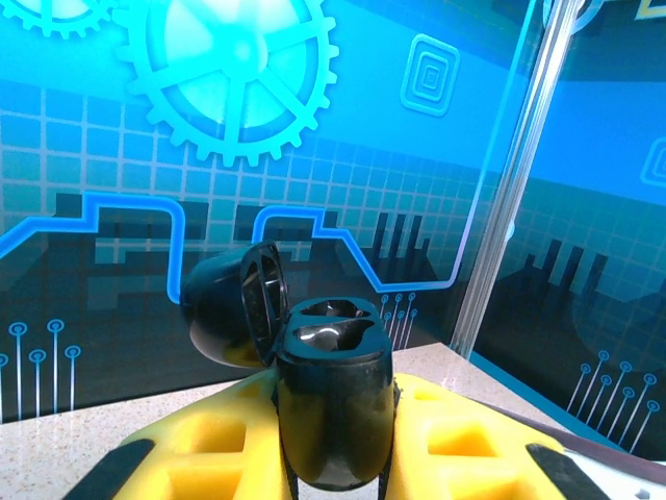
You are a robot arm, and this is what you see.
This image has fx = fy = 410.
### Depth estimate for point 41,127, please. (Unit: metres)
Roughly 0.43 metres.

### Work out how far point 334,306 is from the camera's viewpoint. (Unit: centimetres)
Approximately 10 centimetres.

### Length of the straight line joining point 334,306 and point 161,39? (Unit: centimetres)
Estimated: 49 centimetres.

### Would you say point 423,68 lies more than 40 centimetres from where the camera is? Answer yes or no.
yes

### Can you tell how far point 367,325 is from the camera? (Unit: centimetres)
It's 9 centimetres away.

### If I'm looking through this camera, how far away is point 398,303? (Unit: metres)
0.83 metres or so.

